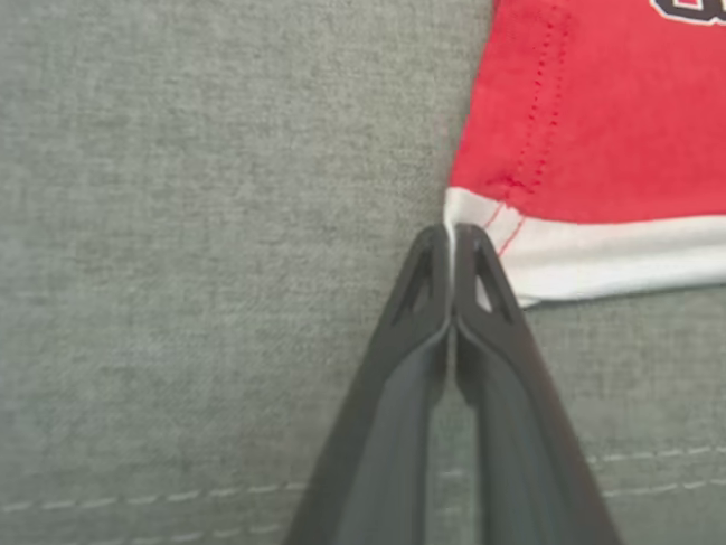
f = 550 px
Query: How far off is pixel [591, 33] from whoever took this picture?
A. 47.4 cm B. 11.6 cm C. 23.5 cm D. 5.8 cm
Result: B. 11.6 cm
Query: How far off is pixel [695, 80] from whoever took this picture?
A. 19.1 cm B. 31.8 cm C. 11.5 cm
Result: C. 11.5 cm
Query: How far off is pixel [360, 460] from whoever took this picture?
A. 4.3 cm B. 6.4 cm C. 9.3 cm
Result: B. 6.4 cm
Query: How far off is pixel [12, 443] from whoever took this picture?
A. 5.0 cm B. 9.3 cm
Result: B. 9.3 cm
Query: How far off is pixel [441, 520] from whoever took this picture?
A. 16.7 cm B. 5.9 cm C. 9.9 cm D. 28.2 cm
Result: C. 9.9 cm
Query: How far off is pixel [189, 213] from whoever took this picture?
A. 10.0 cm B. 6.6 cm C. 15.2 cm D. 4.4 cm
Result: A. 10.0 cm
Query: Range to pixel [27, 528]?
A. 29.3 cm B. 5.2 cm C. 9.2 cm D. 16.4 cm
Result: C. 9.2 cm
